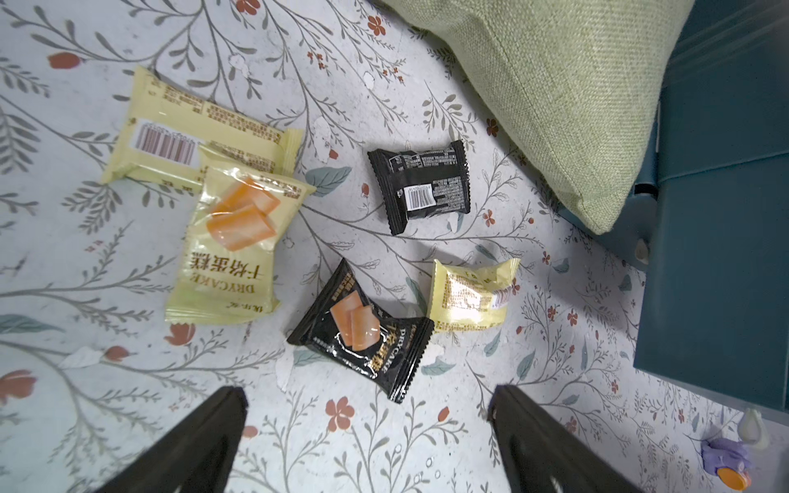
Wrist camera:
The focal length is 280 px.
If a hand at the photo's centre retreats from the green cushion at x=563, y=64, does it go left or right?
left
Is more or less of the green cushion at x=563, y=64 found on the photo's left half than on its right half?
less
